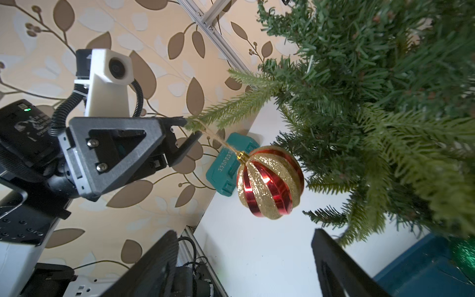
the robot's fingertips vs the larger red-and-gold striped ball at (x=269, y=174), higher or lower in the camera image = Lower
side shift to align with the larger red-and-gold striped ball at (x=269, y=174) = Right: 2.8 centimeters
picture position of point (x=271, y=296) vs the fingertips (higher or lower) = Lower
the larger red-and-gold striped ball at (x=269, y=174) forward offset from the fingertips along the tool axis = 7.6 centimeters
